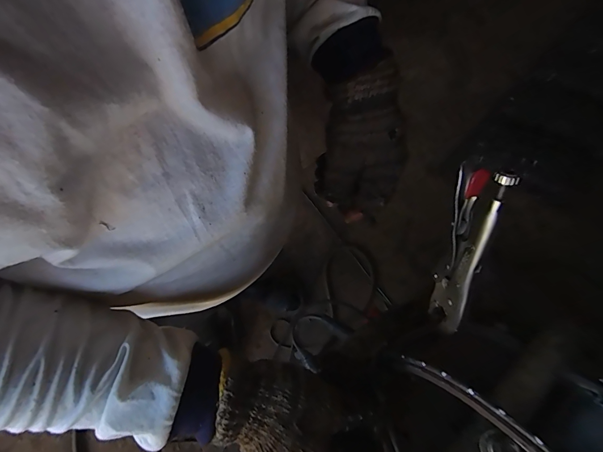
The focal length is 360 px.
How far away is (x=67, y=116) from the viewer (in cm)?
15.1

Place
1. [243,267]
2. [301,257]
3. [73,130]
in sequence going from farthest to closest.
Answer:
[301,257]
[243,267]
[73,130]

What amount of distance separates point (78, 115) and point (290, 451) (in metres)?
0.250

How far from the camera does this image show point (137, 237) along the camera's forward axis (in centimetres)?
23.7

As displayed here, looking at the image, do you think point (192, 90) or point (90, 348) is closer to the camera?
point (192, 90)

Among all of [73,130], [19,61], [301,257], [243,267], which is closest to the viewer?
[19,61]

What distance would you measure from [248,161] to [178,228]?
0.068 meters

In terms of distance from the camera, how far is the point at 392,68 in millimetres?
347

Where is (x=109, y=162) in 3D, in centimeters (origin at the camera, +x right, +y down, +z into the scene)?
(-11.4, -3.8, 20.4)

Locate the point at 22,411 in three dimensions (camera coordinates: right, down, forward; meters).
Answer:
(-0.180, 0.120, 0.218)

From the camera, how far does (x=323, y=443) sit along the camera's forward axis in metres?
0.265

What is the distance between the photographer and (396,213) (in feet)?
4.939

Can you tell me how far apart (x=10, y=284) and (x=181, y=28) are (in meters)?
0.226

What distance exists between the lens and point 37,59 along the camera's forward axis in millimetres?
136

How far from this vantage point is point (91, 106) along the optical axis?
0.525 ft

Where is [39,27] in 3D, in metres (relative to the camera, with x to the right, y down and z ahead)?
(-0.105, -0.079, 0.135)

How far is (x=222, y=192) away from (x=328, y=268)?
42.19 inches

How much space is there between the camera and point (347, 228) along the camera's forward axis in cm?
140.6

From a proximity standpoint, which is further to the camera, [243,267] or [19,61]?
[243,267]

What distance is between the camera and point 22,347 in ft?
0.734

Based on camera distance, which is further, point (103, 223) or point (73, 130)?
point (103, 223)

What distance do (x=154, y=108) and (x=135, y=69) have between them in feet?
0.094

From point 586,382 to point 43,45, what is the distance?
0.506m
